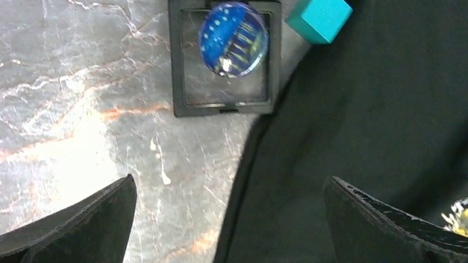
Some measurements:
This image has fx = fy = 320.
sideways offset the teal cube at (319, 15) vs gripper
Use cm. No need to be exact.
5 centimeters to the right
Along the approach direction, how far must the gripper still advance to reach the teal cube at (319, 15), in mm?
100 millimeters
